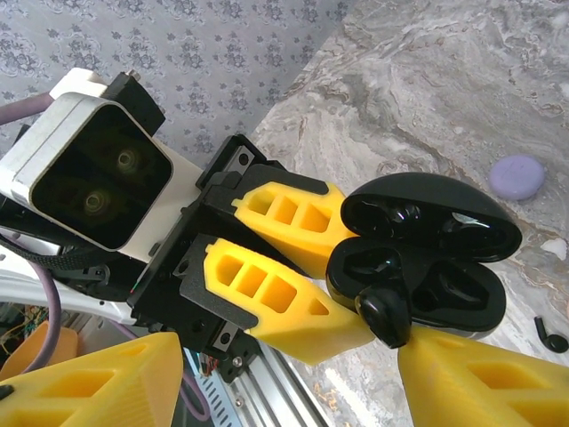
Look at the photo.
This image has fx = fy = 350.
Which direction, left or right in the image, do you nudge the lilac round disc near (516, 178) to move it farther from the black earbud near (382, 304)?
right
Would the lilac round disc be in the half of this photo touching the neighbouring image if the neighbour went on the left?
no
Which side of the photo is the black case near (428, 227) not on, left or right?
left
